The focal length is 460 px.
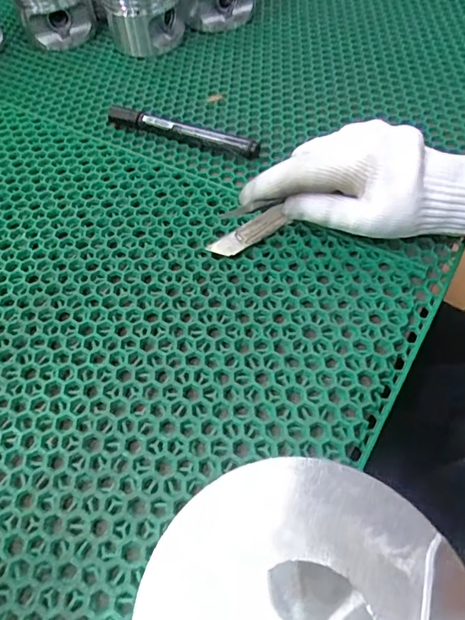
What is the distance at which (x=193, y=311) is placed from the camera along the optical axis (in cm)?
30.2

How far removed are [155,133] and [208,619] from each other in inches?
14.61

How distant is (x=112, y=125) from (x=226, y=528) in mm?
385

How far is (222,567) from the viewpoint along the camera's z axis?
0.382 ft

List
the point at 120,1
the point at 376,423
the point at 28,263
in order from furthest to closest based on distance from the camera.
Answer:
1. the point at 120,1
2. the point at 28,263
3. the point at 376,423

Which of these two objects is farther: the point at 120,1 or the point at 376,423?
the point at 120,1

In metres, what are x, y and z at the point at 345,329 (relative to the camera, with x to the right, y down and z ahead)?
(0.071, 0.012, 0.291)

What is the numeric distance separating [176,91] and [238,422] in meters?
0.330

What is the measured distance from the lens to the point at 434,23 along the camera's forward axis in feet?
1.580

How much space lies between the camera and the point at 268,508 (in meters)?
0.121

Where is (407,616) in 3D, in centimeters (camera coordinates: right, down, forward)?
(4.0, 7.0, 10.9)

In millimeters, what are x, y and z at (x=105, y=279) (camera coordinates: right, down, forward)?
(-88, -21, 317)

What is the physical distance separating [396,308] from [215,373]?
0.395 feet

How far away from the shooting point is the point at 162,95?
0.433 metres

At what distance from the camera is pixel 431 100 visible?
408 mm

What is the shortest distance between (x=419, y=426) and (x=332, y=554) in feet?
1.199

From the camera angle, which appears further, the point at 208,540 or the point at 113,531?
the point at 113,531

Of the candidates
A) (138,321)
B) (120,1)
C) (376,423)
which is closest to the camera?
(376,423)

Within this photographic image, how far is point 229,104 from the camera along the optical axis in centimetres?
41.9

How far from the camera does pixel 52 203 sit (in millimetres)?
358

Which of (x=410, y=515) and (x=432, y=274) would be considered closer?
(x=410, y=515)

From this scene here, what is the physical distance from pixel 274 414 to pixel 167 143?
0.835 ft

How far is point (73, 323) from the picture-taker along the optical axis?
0.300 meters
